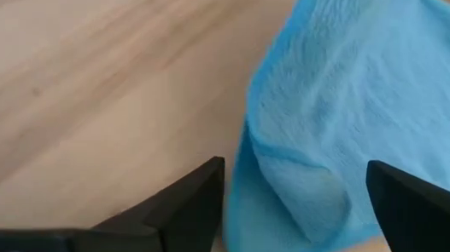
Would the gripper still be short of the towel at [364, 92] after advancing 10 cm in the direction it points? No.
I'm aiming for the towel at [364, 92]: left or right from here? right
